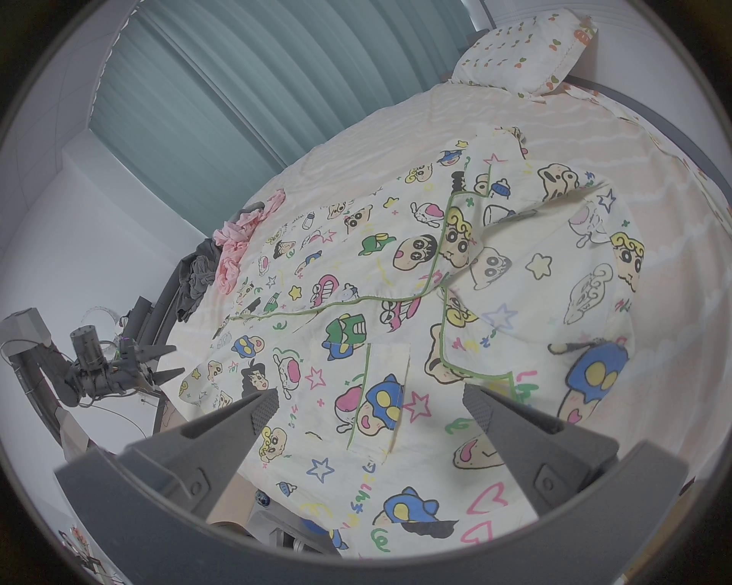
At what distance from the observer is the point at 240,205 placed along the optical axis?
69.27 inches

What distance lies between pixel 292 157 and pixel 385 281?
1694 millimetres

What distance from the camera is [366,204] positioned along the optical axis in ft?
0.94

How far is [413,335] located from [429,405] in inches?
2.18

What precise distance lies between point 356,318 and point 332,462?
0.13 metres

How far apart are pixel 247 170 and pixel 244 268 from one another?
61.47 inches

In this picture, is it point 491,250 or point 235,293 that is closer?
point 491,250

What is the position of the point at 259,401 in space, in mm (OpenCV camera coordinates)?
(-46, 47, 72)

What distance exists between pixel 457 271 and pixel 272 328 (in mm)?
240

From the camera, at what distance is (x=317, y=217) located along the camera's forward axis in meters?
0.35

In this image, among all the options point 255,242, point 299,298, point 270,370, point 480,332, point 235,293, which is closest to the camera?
point 480,332

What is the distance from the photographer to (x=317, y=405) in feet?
0.56

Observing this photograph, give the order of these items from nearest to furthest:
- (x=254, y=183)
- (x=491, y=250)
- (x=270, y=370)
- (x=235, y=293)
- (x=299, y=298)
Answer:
(x=491, y=250), (x=270, y=370), (x=299, y=298), (x=235, y=293), (x=254, y=183)

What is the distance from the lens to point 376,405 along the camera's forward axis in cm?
14.4

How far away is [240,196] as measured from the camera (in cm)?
166.3

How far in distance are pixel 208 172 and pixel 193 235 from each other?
3.247 feet

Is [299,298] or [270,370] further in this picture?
[299,298]

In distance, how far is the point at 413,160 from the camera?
30.8 centimetres

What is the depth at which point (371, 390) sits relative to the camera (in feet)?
0.50

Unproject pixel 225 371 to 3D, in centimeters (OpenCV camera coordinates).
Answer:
(-23.1, 12.9, 27.1)

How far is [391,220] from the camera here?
0.25 m

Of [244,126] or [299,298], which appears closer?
[299,298]

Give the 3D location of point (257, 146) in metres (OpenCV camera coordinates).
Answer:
(-0.881, -1.186, 1.246)
